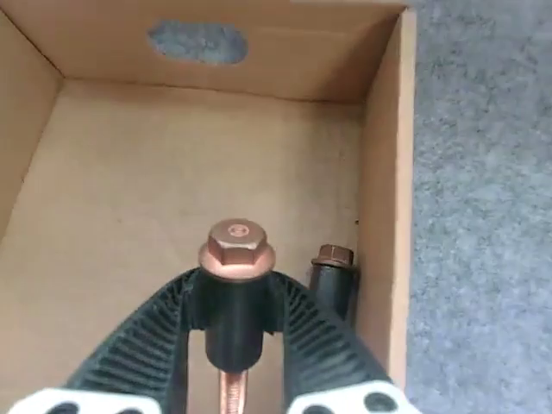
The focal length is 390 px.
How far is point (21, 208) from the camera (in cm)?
20.0
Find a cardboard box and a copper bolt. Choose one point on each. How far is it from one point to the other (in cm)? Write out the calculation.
Cardboard box: pixel (133, 147), depth ≈ 20.7 cm
Copper bolt: pixel (332, 254), depth ≈ 16.6 cm
Gap in the image plane ≈ 11.3 cm
Depth gap = 20.7 - 16.6 = 4.1 cm
Straight-line distance = √(gap in the image plane² + depth gap²) = √(11.3² + 4.1²) = 12.0 cm
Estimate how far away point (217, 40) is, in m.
0.214
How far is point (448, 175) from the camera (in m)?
0.191
